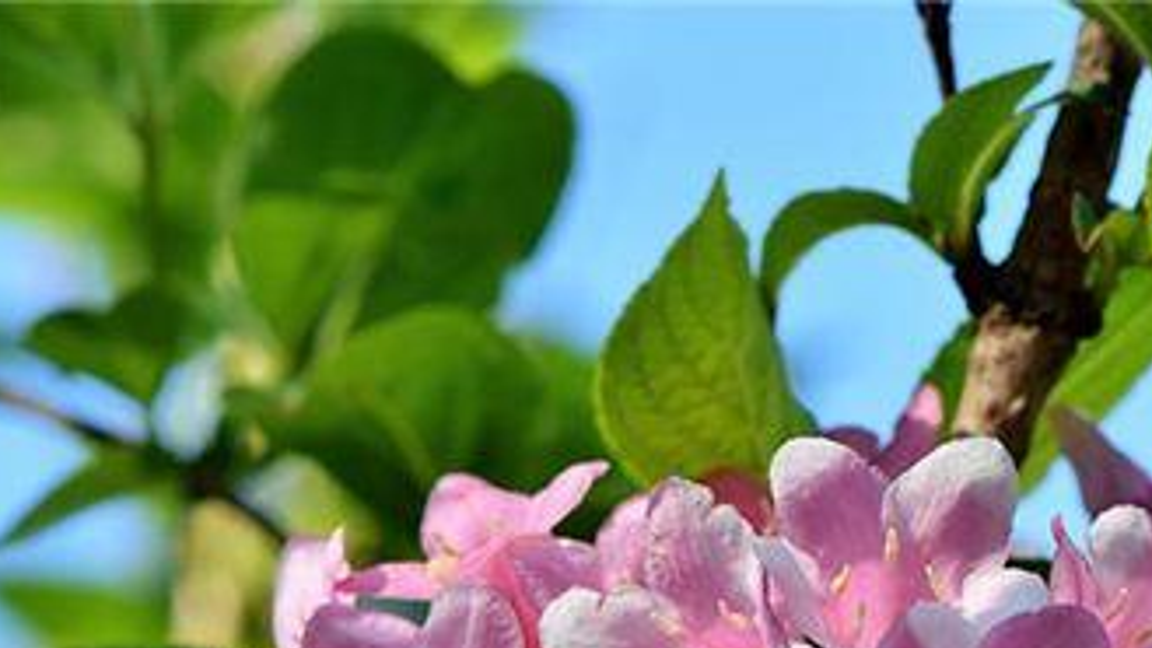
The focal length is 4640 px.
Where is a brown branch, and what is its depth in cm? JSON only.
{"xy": [1048, 253], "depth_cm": 48.2}
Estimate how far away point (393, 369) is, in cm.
56.1
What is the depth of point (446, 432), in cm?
56.0
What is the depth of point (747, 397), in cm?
47.2
